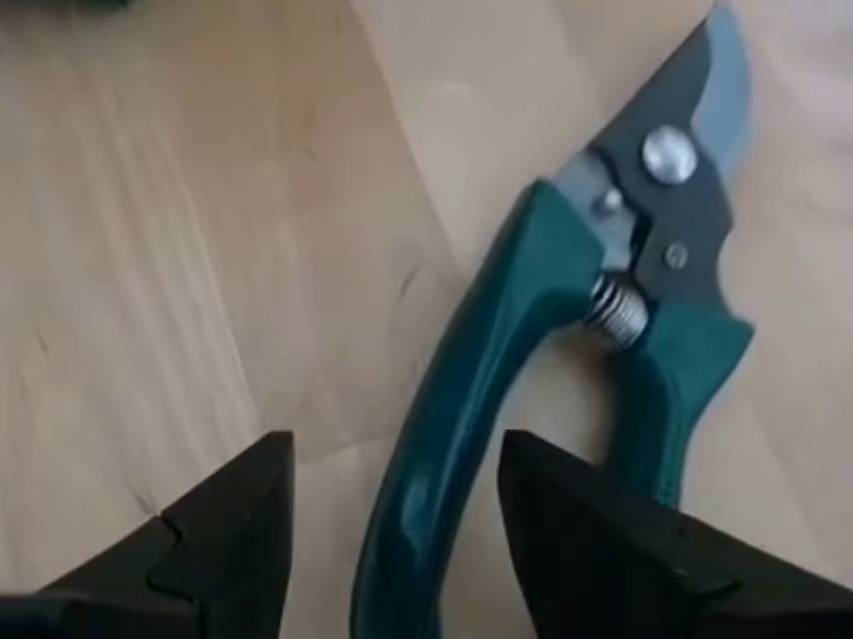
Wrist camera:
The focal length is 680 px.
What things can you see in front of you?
I can see a pair of green-handled pruning shears on a pale wooden surface, my black gripper fingers, and a bit of something dark green at the top edge.
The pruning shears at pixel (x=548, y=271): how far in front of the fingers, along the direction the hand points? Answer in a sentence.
Along the tool axis, the pruning shears at pixel (x=548, y=271) sits beyond the tool tip by 2 centimetres.
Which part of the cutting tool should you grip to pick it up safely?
The green handles, not the blades.
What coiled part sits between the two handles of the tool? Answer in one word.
Spring
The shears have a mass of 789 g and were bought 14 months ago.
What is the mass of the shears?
789 g
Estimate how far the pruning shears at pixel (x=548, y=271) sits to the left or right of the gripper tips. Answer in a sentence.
The lateral offset of the pruning shears at pixel (x=548, y=271) from the gripper fingertips is 3 centimetres right.
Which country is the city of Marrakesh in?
Marrakesh is in Morocco.
